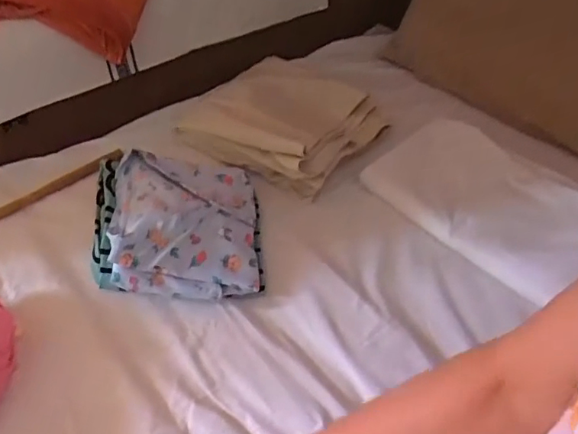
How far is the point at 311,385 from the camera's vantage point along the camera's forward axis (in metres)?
0.595

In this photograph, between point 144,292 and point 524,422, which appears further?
point 144,292

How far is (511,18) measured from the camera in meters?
1.027

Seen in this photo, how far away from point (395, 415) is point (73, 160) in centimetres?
59.5

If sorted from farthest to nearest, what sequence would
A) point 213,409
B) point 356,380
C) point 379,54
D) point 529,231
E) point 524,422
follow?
point 379,54 > point 529,231 > point 356,380 > point 213,409 > point 524,422

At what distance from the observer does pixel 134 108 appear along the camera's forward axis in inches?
32.79

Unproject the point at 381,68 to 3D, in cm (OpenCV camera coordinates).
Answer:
(17.2, -29.3, 106.7)

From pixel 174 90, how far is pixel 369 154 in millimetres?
348

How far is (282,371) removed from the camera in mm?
604

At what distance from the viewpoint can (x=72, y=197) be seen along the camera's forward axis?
0.694m

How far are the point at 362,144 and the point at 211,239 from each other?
34.4 centimetres

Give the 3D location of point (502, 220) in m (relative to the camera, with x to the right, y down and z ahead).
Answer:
(0.296, 0.006, 0.804)

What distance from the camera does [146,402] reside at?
541 mm

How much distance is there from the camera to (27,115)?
70.4cm

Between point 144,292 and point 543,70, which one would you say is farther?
point 543,70

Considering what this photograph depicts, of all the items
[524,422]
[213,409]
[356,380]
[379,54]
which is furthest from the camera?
[379,54]

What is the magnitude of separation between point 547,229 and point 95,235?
2.028ft

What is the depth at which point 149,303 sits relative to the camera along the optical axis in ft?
1.991

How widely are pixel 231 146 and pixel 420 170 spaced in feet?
1.008

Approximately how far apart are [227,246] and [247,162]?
168mm

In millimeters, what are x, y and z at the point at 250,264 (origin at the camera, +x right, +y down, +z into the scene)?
(-53, 63, 670)

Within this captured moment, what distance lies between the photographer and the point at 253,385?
0.584 meters

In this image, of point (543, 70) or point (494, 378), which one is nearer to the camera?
point (494, 378)
